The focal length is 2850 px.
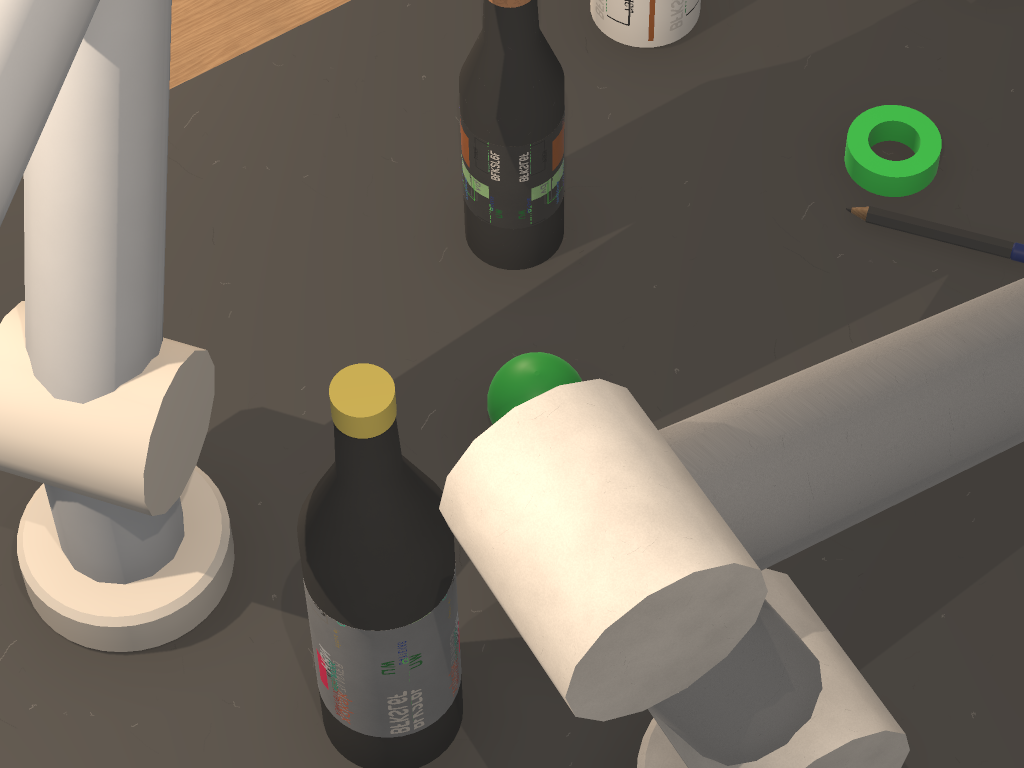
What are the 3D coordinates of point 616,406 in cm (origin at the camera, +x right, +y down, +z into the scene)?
(4.4, 0.9, 119.6)

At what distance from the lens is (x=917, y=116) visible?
1.749 m

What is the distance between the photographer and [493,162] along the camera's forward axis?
1.629 metres

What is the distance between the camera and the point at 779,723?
1.343 metres

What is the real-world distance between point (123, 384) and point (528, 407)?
1.015ft

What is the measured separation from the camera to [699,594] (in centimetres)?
115.6

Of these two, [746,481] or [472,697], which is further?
[472,697]

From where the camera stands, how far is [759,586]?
1.180 meters

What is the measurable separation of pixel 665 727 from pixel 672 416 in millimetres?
274

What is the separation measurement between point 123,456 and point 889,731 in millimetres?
401

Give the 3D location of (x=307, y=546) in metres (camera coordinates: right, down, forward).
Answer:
(-0.098, 0.078, 1.372)

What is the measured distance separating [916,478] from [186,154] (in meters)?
0.621

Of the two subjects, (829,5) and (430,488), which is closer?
(430,488)

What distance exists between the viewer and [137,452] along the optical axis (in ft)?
4.650

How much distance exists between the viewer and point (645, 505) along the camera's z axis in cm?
115.7

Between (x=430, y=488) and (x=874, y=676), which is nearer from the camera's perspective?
(x=430, y=488)

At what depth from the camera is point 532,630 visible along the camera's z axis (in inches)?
46.07

